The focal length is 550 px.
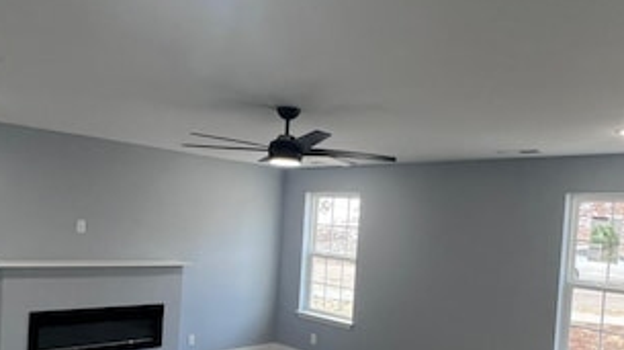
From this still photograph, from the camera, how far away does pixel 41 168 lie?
16.8 ft

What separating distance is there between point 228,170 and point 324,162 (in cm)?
122

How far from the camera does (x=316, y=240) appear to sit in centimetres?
674

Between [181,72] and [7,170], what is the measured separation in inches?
117

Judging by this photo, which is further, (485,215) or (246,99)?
(485,215)

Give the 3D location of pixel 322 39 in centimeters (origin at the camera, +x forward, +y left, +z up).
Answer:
(218, -4, 50)

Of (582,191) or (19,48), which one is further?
(582,191)

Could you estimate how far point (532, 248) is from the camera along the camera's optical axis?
15.4 feet

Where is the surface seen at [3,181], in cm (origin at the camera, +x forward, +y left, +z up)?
(490, 266, -8)

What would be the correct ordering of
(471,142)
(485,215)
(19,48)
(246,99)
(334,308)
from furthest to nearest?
(334,308)
(485,215)
(471,142)
(246,99)
(19,48)

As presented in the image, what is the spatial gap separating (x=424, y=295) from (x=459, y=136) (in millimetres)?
2082

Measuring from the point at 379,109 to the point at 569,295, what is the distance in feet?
8.40

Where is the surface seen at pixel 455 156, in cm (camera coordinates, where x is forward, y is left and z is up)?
(510, -134, 15)

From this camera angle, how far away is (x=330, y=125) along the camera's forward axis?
12.9ft

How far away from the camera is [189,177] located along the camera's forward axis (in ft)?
20.0

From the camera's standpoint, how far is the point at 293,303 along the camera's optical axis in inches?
265

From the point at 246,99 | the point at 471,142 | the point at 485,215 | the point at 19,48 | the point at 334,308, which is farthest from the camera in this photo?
the point at 334,308

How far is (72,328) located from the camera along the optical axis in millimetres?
5022

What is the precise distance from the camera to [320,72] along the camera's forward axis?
263 centimetres

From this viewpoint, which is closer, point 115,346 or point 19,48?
point 19,48

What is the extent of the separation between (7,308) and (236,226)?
2.58 metres

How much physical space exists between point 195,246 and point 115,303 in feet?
3.75

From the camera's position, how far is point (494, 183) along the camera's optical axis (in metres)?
5.05
